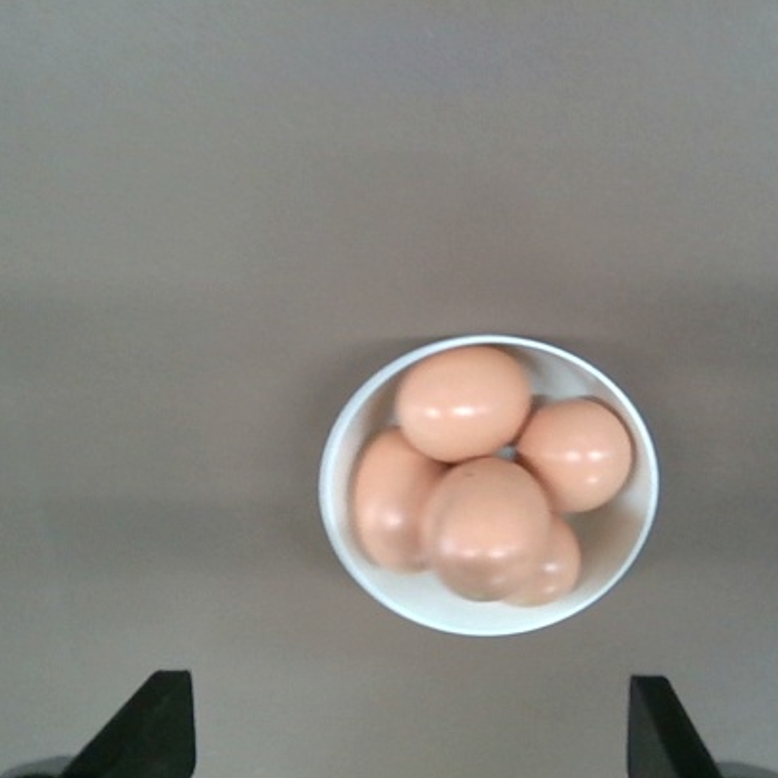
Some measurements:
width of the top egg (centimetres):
4.7
